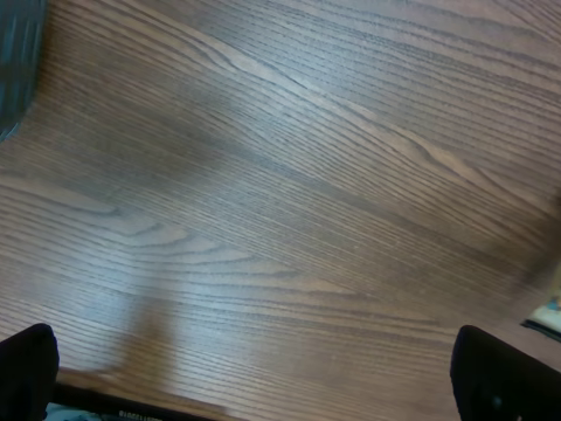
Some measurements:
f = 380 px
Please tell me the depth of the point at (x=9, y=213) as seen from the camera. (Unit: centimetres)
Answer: 30.4 centimetres
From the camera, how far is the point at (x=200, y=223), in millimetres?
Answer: 342 millimetres
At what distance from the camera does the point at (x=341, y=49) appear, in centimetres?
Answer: 31.9 centimetres
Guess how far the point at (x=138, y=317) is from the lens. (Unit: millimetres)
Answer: 360 millimetres
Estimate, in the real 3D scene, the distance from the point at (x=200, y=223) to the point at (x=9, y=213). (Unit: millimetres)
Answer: 162 millimetres
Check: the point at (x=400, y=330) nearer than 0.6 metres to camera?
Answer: Yes
